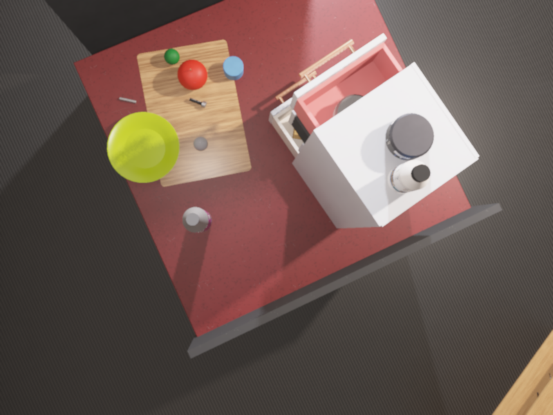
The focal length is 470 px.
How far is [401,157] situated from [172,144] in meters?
0.664

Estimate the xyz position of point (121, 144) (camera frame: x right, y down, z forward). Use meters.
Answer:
(-0.423, -0.172, 1.291)

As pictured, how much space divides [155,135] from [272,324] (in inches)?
40.63

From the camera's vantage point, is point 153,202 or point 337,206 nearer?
point 337,206

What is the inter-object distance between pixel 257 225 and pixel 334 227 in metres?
0.214

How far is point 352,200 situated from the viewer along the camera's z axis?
0.960 meters

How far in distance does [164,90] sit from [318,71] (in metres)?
0.434

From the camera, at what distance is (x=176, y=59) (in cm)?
128.8

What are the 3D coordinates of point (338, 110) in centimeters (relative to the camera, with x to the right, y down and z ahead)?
(12.7, -19.9, 97.3)

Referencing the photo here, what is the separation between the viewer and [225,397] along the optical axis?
1.976 m

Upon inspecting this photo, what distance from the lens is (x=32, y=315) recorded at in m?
1.944

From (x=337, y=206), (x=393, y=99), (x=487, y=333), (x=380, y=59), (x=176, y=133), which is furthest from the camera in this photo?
(x=487, y=333)

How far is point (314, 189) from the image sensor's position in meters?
1.267

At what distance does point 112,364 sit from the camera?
6.410 ft

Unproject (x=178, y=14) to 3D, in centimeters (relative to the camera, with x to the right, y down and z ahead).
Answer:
(-36.5, -71.8, 176.8)

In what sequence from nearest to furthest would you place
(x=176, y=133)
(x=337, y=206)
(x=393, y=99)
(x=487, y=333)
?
(x=393, y=99)
(x=337, y=206)
(x=176, y=133)
(x=487, y=333)

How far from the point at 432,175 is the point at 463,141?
0.299ft

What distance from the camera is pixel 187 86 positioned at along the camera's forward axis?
126.8 centimetres

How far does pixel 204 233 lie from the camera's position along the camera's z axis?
1.300 meters

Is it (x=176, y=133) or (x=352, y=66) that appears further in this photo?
(x=176, y=133)

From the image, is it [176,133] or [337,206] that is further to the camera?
[176,133]

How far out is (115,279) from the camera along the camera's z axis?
197.3cm

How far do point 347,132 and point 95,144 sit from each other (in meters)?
1.420
